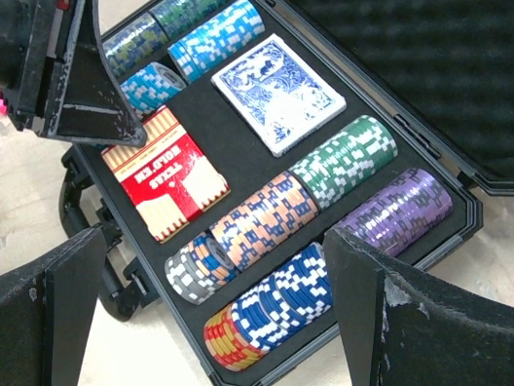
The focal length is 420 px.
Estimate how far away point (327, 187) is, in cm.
28.2
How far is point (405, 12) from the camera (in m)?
0.310
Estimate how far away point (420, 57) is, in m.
0.305
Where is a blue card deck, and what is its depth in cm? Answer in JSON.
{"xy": [286, 101], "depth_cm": 32.0}
